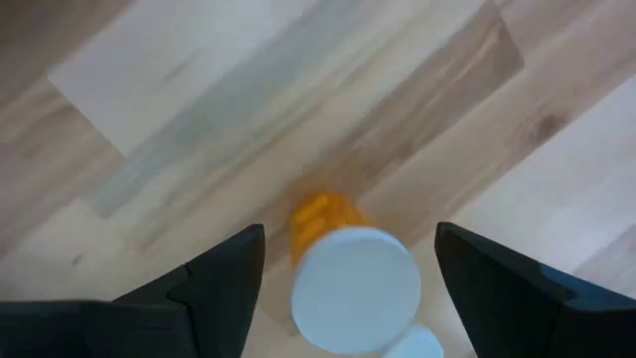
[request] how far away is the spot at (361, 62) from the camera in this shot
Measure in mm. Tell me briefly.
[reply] 150mm.
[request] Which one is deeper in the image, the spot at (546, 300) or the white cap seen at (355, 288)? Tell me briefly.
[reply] The white cap seen at (355, 288).
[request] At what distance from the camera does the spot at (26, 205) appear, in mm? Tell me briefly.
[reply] About 140mm.
